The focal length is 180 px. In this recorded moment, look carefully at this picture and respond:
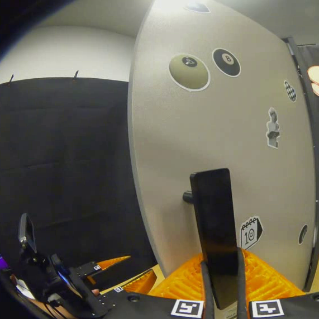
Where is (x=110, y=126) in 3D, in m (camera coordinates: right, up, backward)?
(-0.176, 0.127, -0.599)

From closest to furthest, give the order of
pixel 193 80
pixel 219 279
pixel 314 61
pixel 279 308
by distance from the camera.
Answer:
pixel 279 308, pixel 219 279, pixel 193 80, pixel 314 61

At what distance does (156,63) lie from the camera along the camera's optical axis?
0.395ft

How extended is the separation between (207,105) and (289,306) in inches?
6.27

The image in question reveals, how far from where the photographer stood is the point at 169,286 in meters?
0.076

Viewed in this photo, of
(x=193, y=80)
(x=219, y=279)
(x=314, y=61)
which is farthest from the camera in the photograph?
(x=314, y=61)

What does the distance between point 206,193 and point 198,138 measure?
0.166 feet

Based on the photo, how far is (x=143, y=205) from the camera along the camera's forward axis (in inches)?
4.27

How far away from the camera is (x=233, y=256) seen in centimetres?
10.2

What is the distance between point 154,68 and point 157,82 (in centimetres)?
1.4

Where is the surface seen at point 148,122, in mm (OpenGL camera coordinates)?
(-8, 27, -115)

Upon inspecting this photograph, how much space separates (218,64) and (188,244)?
0.182m

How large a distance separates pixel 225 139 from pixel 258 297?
0.429 feet

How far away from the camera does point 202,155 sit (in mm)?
130

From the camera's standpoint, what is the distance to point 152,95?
0.389 feet

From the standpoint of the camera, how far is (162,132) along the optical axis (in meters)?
0.119

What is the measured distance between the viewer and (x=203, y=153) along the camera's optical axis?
0.130 metres

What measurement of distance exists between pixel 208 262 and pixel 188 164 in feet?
0.251

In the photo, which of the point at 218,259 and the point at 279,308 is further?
the point at 218,259

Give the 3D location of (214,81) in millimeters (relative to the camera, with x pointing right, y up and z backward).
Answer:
(43, 81, -144)

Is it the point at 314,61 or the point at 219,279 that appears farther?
the point at 314,61

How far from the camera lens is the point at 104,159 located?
1.990 feet

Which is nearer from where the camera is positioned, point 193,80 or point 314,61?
point 193,80
